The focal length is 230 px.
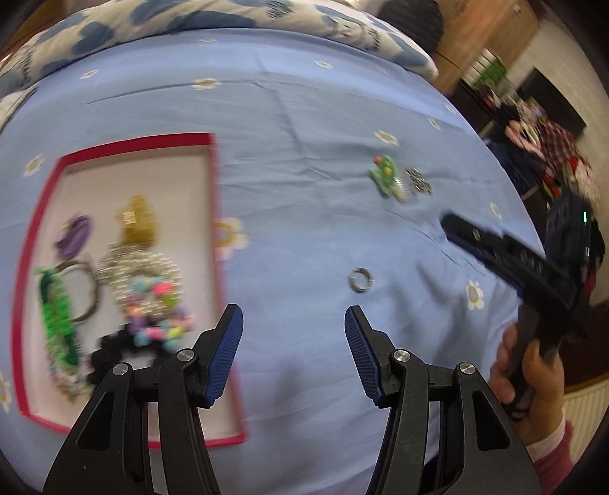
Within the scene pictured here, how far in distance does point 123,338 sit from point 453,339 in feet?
1.059

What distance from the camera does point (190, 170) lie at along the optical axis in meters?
0.228

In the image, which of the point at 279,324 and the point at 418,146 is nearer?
the point at 279,324

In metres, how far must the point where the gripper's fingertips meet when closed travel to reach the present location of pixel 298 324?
0.062

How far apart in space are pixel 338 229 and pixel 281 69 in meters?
0.399

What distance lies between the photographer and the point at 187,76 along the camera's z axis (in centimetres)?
30.8

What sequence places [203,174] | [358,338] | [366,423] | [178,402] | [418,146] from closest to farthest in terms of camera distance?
[178,402], [358,338], [366,423], [203,174], [418,146]

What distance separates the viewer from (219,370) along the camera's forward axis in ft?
0.255

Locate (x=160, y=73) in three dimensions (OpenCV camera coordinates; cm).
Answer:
(-25.4, -33.9, 29.8)

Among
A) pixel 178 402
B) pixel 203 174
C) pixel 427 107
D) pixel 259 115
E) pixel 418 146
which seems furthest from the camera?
pixel 427 107

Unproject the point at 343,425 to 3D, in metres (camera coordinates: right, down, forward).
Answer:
(0.041, 0.142, 0.152)

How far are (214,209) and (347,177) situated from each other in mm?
173

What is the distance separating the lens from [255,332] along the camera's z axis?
175 millimetres

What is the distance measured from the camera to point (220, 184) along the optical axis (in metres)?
0.230

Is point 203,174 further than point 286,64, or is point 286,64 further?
point 286,64

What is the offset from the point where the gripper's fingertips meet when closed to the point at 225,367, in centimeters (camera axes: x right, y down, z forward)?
(-2.7, 1.2, -4.7)

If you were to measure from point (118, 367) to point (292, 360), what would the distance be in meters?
0.134

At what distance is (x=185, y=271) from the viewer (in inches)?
7.11

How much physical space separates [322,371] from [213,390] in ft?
0.411

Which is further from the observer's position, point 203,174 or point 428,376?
point 203,174

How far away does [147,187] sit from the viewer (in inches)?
8.03

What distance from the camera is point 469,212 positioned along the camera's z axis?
349mm

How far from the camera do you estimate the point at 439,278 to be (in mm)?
252

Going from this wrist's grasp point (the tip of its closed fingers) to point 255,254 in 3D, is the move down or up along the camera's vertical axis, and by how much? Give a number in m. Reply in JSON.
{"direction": "up", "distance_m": 0.032}

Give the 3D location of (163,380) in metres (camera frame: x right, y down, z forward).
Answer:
(-0.043, 0.043, 0.060)

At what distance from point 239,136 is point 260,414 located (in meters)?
0.297

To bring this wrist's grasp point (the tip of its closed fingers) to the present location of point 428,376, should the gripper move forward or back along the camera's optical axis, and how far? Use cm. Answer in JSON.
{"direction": "back", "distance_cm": 6.8}
